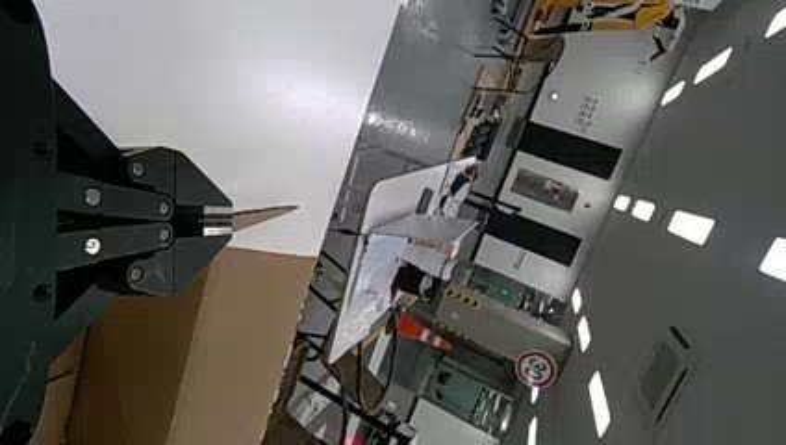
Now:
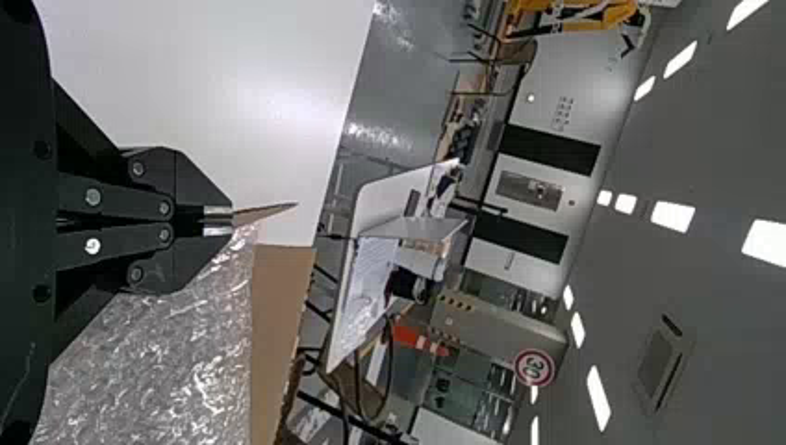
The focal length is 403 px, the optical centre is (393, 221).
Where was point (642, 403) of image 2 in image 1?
[643, 414]
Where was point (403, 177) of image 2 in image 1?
[417, 174]
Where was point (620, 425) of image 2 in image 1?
[618, 433]
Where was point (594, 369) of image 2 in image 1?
[596, 375]
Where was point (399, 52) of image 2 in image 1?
[423, 45]
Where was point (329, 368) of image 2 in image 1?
[331, 358]
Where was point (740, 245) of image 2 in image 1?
[758, 264]
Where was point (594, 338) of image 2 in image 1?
[599, 343]
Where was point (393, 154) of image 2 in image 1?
[410, 147]
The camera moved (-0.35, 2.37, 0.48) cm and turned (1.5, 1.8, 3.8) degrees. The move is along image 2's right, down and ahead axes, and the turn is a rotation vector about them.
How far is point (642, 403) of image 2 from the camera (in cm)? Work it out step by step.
Match in image 1: (643, 414)
Lens distortion: small
With the camera's turn undone = (643, 414) rotated by (-1.5, -1.8, -3.8) degrees = (641, 407)
Disparity in y = 407 - 403 = 4 px, too small to triangulate
Depth ~ 370.0 cm
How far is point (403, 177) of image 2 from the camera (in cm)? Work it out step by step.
Match in image 1: (417, 174)
Lens distortion: small
With the camera's turn undone = (417, 174) rotated by (-1.5, -1.8, -3.8) degrees = (401, 184)
Disparity in y = 184 - 177 = 7 px, too small to triangulate
Depth ~ 131.5 cm
